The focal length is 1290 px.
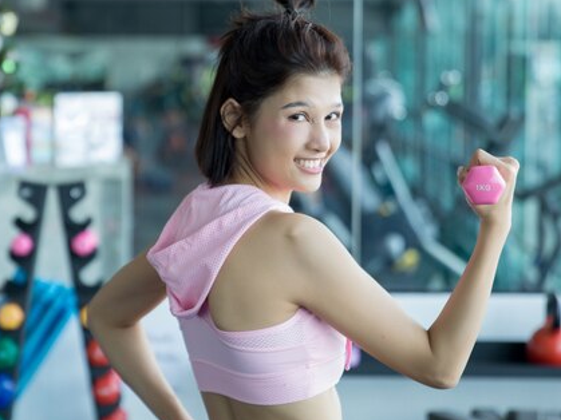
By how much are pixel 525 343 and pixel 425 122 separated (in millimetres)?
2162

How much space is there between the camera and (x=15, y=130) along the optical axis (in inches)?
214

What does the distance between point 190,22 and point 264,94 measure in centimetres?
515

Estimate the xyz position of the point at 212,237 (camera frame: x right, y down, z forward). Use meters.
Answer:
(-0.08, 0.03, 1.50)

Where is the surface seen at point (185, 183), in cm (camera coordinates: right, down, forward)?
(-46, -13, 632)

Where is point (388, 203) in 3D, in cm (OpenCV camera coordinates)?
(45, -2, 531)

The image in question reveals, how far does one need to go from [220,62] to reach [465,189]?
0.38 metres

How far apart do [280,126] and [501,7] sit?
452 centimetres

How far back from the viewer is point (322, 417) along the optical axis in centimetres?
150

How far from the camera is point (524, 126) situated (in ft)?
18.7

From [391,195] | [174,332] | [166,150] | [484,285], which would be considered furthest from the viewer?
[166,150]

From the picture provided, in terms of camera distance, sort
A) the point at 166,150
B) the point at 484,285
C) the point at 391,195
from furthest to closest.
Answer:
1. the point at 166,150
2. the point at 391,195
3. the point at 484,285

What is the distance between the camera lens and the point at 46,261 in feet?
14.2

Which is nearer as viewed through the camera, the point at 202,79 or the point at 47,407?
the point at 47,407

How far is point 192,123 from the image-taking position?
645 cm

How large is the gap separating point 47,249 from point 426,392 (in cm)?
142

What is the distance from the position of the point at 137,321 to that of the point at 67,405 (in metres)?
2.02

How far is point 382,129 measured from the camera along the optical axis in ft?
17.7

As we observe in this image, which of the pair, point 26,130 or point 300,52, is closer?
point 300,52

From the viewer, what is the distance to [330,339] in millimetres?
1491

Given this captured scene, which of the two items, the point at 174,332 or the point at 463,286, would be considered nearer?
the point at 463,286

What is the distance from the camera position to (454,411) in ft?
12.0

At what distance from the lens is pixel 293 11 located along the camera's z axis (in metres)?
1.58
